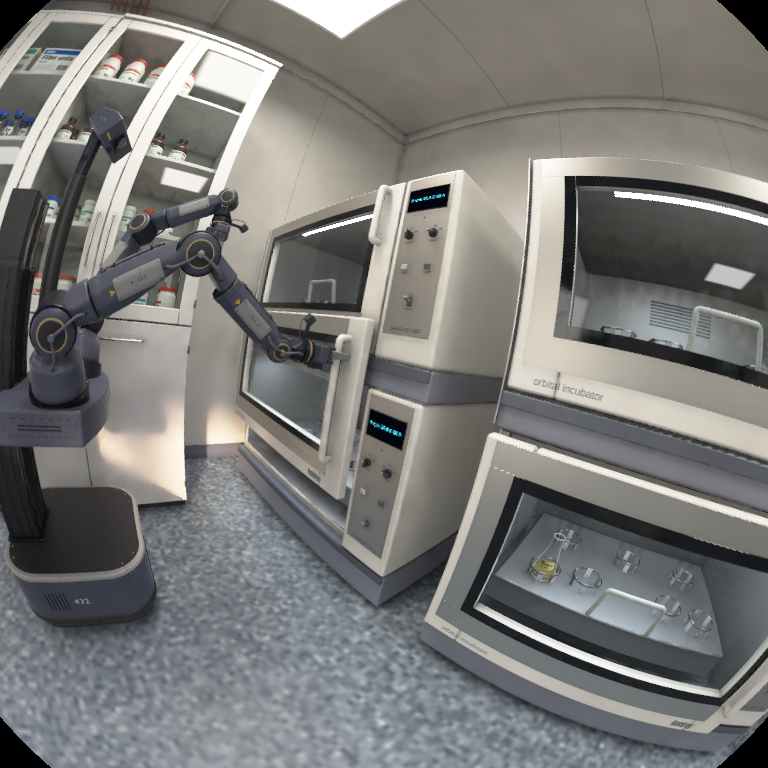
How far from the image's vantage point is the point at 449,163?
6.299ft

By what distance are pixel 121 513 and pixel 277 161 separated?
2078 millimetres

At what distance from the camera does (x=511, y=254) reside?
0.994m

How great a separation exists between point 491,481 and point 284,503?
101.7 cm

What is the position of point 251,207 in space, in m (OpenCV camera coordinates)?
(-0.816, -1.088, 1.549)

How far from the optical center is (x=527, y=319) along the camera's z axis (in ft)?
1.942

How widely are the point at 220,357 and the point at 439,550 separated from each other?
1.579 metres

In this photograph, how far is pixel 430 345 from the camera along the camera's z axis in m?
0.763

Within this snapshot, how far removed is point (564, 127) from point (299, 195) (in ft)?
6.203

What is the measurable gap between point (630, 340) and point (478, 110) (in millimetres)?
2396

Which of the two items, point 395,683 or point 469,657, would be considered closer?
point 395,683

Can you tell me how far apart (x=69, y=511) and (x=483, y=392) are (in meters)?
1.462

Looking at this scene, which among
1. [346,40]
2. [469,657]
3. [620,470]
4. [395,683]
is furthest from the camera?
[346,40]

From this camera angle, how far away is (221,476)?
1.546m

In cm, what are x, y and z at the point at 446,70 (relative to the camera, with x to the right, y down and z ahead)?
(42.8, -214.9, 127.7)

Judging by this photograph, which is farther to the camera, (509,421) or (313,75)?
(313,75)

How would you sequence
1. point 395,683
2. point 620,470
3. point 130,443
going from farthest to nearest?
1. point 130,443
2. point 395,683
3. point 620,470

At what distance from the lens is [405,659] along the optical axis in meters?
0.663

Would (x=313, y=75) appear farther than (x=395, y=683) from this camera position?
Yes

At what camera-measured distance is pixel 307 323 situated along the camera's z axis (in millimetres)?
784

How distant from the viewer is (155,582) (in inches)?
24.42

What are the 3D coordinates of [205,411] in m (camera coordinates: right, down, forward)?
(-1.098, 0.169, 1.661)

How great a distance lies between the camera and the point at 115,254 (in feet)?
2.032
